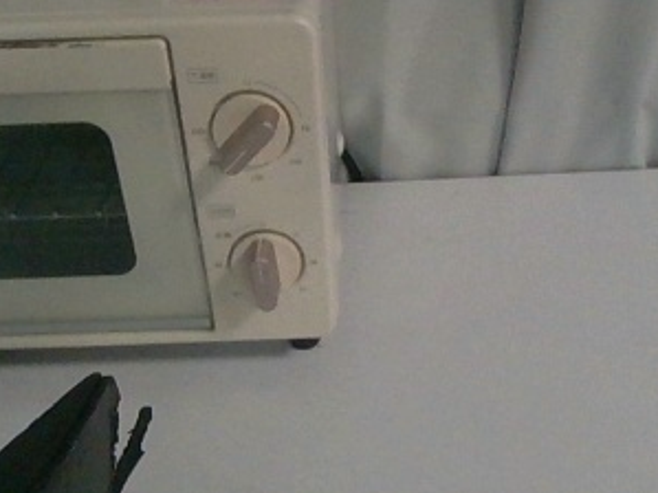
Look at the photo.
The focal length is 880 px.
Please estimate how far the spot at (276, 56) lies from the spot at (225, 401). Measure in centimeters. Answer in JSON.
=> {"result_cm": 19.4}
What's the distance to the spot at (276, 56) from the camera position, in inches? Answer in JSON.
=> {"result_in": 14.6}
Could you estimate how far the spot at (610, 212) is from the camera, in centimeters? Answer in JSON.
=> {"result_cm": 60.2}
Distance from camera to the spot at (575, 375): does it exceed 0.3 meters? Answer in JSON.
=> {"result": true}
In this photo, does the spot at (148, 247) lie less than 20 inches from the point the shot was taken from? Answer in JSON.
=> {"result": true}
